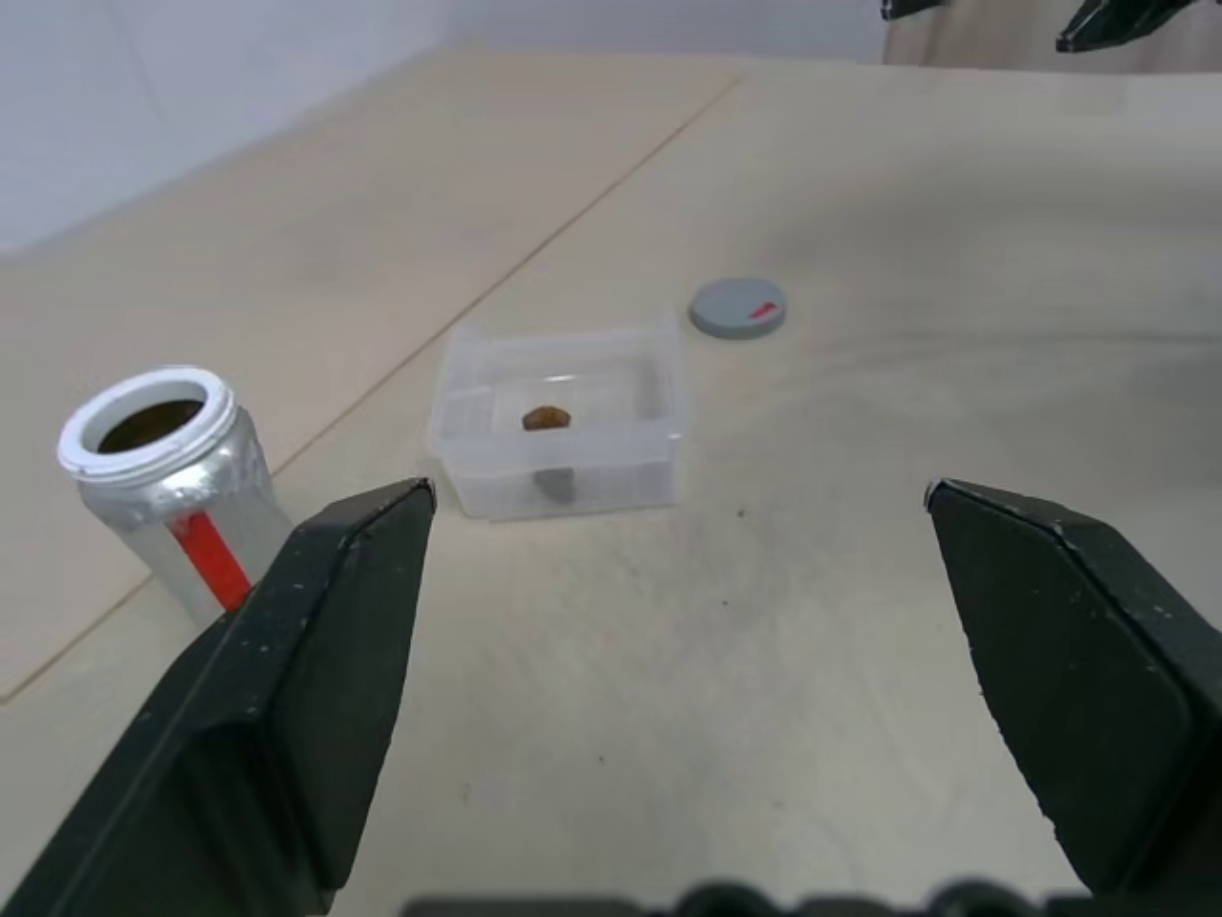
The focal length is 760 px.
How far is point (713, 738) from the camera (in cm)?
22.1
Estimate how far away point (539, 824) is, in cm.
20.9
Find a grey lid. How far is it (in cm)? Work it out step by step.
Position in the image: (739, 310)
Endpoints: (688, 308), (785, 308)
Size in the image = 785 - 688 = 97 px
Physical size ≈ 4.8 cm
Depth = focal length × physical size / size in the image = 760 × 4.8 / 97 = 37.6 cm
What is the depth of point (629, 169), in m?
0.535
